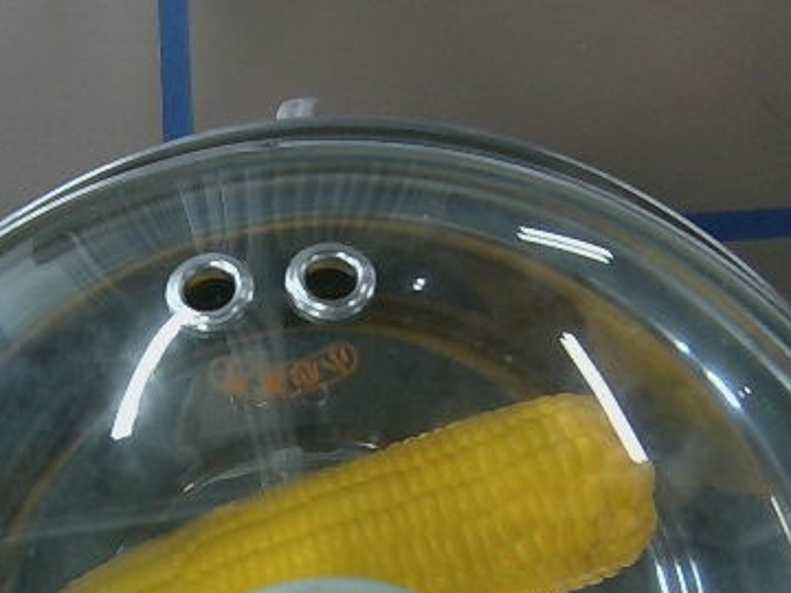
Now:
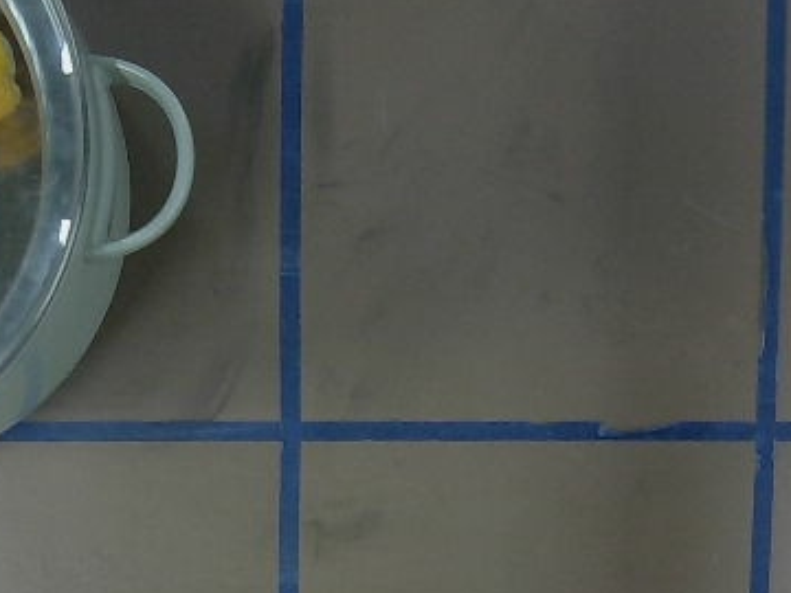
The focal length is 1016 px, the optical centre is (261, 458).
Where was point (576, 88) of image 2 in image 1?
out of view
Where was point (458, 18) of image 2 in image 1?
out of view
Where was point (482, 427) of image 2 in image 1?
out of view
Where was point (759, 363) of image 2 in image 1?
out of view
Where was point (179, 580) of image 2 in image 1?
out of view
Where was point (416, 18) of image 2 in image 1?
out of view
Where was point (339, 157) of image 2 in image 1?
out of view
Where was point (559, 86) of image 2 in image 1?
out of view
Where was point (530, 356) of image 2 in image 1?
out of view
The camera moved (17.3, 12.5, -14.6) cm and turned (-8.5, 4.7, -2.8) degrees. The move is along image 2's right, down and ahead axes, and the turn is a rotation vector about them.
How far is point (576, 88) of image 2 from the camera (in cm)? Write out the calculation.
In image 1: out of view, so can't triangulate
Depth ≈ 48.6 cm
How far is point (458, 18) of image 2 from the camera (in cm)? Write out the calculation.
In image 1: out of view, so can't triangulate
Depth ≈ 48.2 cm
